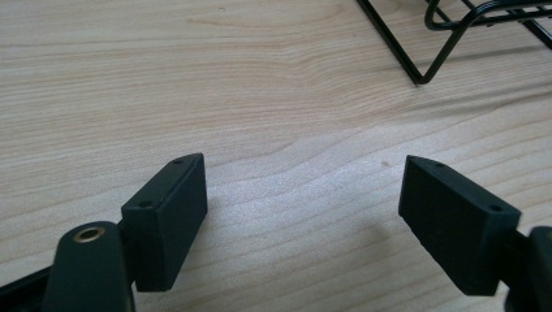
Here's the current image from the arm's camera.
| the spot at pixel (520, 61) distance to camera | 0.169 m |
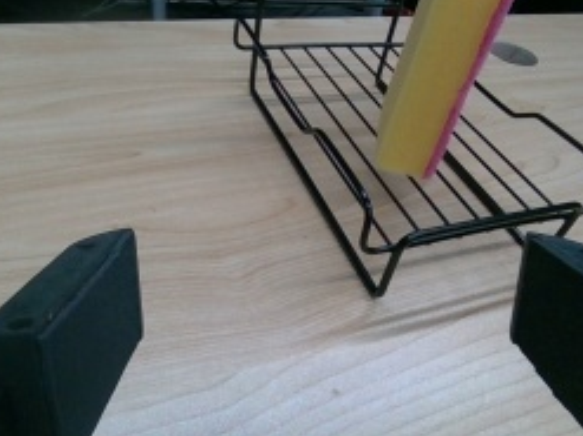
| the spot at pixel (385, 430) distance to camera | 0.201 m |
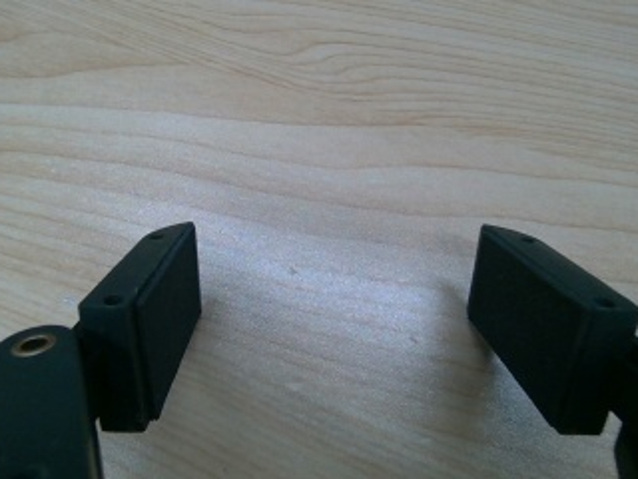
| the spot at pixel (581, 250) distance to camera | 0.117 m |
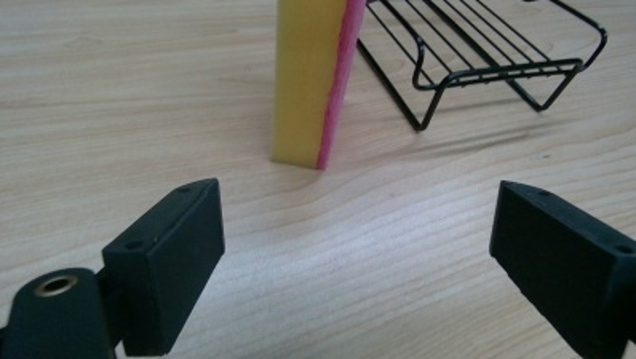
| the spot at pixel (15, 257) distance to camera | 0.144 m |
